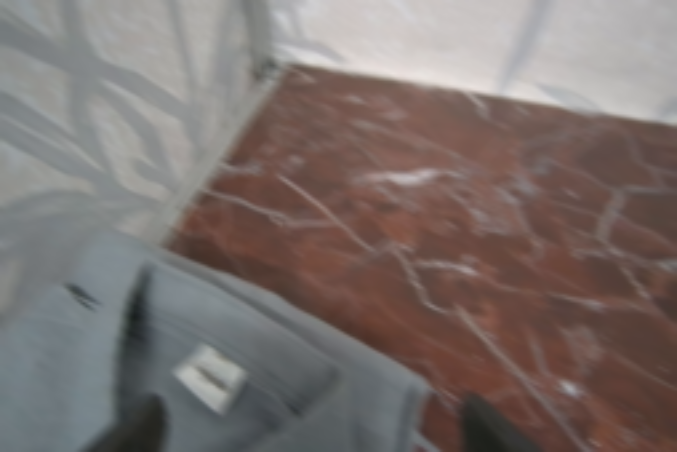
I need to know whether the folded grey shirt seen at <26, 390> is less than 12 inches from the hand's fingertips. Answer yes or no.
Yes
